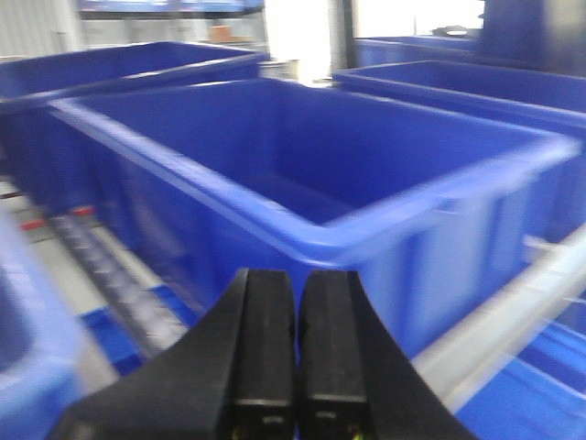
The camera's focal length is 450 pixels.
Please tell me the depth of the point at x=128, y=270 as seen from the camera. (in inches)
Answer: 21.7 in
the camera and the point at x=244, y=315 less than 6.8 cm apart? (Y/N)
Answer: N
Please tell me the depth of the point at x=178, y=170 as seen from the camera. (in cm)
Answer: 35.2 cm
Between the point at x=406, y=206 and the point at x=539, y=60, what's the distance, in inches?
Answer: 29.1 in
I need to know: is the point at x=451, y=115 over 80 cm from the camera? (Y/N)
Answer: N
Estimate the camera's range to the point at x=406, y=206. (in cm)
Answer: 28.9 cm
